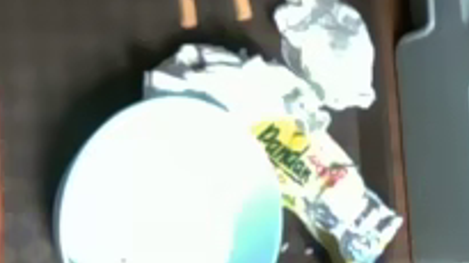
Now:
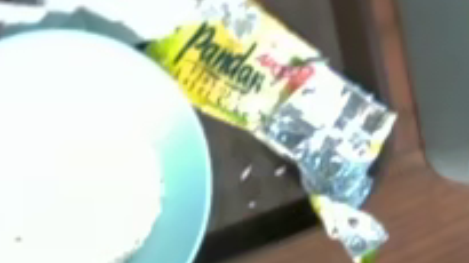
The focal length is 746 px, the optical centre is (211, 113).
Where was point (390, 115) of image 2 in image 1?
[397, 219]
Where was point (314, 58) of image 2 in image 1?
[349, 164]
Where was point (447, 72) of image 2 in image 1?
[440, 194]
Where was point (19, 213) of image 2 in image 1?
[127, 241]
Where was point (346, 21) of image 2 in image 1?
[368, 146]
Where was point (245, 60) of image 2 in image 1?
[300, 156]
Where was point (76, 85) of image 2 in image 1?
[189, 148]
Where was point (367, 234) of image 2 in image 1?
out of view
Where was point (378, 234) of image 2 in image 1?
out of view
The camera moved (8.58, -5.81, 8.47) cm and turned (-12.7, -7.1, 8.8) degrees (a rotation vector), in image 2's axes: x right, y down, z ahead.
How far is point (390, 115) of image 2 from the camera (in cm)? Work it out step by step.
Match in image 1: (397, 219)
Lens distortion: small
With the camera's turn undone = (397, 219) rotated by (12.7, 7.1, -8.8) degrees = (500, 16)
Shift in x = 500 - 390 = 110 px
Pixels from centre = 500 - 211 = 289 px
Depth = (focal length * move right - pixels from centre * move ahead) / shift = (746 * 8.58 - 289 * 8.47) / 110 = (6400.68 - 2447.83) / 110 = 3952.85 / 110 = 35.9 cm
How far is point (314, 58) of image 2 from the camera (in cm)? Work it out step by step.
Match in image 1: (349, 164)
Lens distortion: small
With the camera's turn undone = (349, 164) rotated by (12.7, 7.1, -8.8) degrees = (443, -33)
Shift in x = 443 - 314 = 129 px
Pixels from centre = 443 - 211 = 232 px
Depth = (focal length * move right - pixels from centre * move ahead) / shift = (746 * 8.58 - 232 * 8.47) / 129 = (6400.68 - 1965.04) / 129 = 4435.64 / 129 = 34.4 cm
